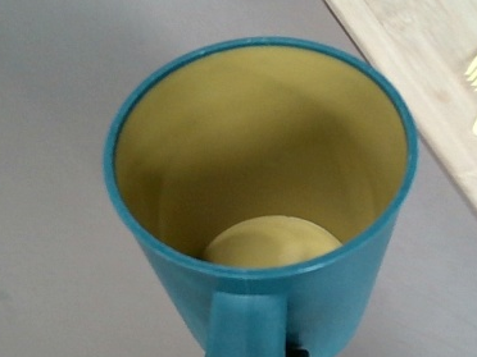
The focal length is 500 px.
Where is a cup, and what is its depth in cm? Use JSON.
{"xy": [262, 154], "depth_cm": 17.8}
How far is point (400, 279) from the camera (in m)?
0.421
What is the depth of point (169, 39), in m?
0.391
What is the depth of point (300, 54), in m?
0.146
